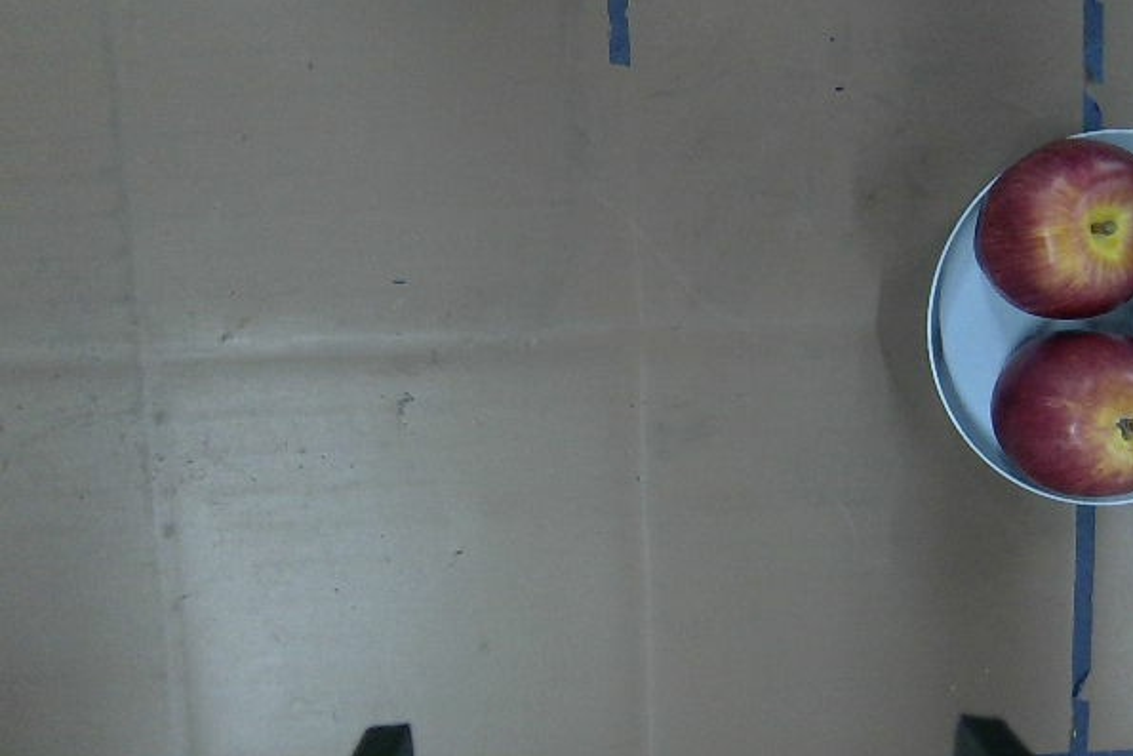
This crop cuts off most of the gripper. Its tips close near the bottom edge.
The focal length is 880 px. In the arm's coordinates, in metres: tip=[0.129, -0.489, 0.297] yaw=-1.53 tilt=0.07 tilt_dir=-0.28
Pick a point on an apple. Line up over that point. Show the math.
Apple: at (1076, 221)
Spot straight below the gripper: (630, 516)
Gap right in the image ≈ 0.185 m
Gap up in the image ≈ 0.131 m
Image right, in the arm's axes = (cos(yaw), sin(yaw)) = (cos(-1.53), sin(-1.53)) = (0.041, -0.999)
Image up, in the arm's axes = (-sin(yaw), cos(yaw)) = (0.999, 0.041)
Move = gap right × image right + gap up × image up = 0.185 × (0.041, -0.999) + 0.131 × (0.999, 0.041) = (0.138, -0.179) m
Goal = tip + move = (0.129, -0.489) + (0.138, -0.179) = (0.267, -0.668) m
Length of the move = √(0.138² + (-0.179)²) = 0.226 m
Already lined up (within 0.02 m)? 0.226 ≥ 0.02, so no
